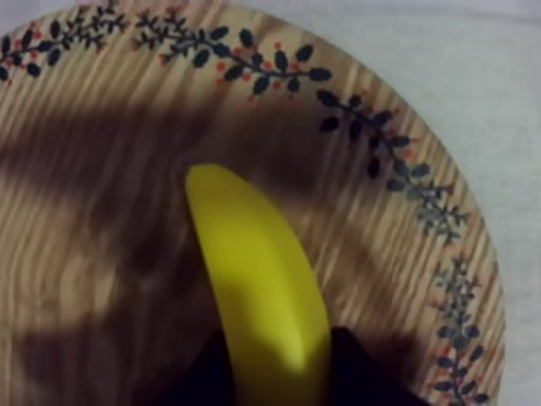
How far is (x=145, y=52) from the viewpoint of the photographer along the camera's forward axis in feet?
0.593

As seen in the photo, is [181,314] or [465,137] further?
[465,137]

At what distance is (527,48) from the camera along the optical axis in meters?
0.215

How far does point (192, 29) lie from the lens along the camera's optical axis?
0.183 metres

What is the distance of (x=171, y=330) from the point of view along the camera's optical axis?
18.0 centimetres

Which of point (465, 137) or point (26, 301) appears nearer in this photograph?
point (26, 301)

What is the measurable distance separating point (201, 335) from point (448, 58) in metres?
0.195

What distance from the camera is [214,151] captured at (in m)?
0.182

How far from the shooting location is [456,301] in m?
0.183

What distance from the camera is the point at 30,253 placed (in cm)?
17.6

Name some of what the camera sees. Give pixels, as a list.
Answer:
- yellow toy banana (254,270)

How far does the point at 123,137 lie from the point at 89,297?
0.249 feet

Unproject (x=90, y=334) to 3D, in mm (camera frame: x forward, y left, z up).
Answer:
(179, 86, -62)

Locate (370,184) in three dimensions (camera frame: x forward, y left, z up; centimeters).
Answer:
(18.5, -4.5, 0.9)

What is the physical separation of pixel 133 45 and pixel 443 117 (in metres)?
0.162

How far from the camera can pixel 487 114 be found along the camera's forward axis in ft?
0.688

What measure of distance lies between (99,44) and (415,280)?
18.6 cm
